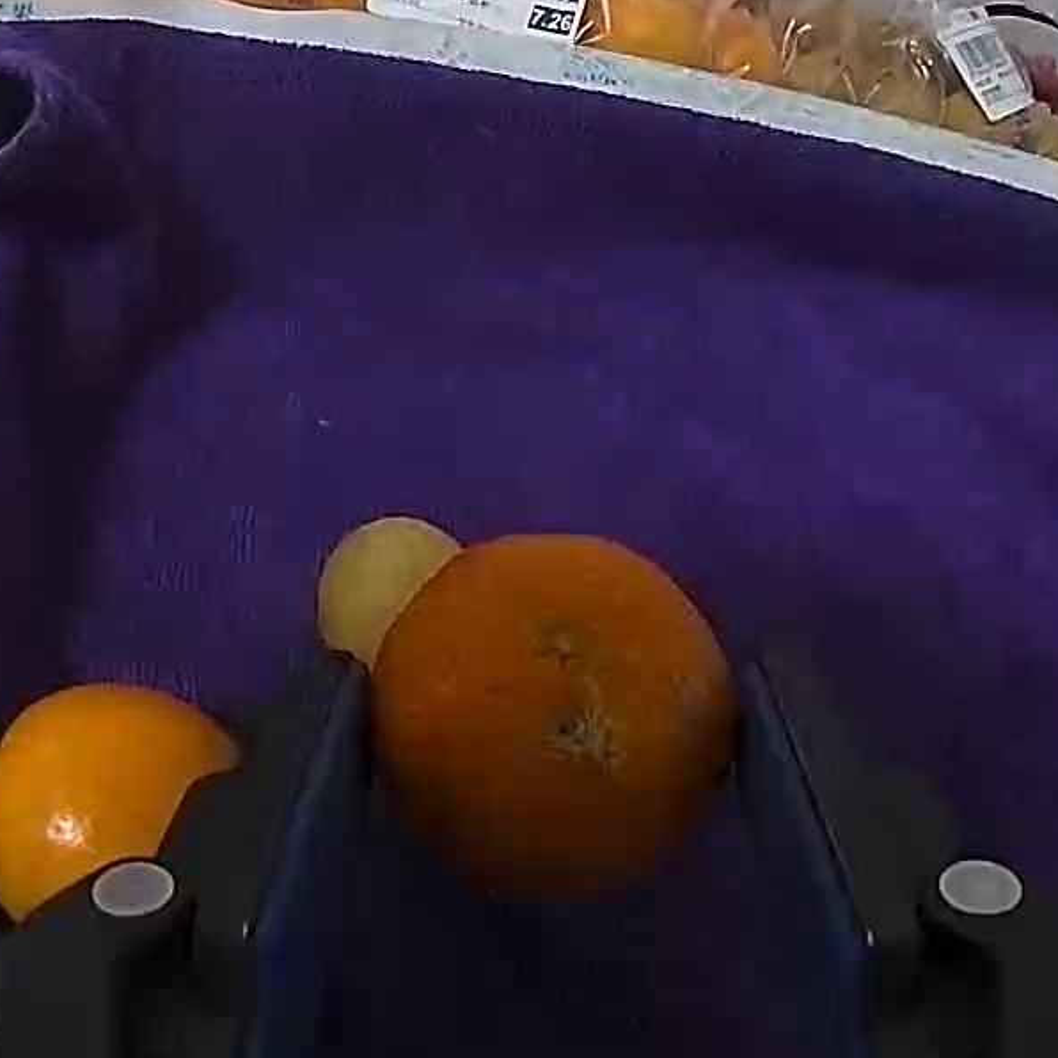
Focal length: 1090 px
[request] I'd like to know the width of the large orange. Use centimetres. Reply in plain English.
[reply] Something like 3.8cm.
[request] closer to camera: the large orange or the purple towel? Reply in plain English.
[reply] The large orange, I think.
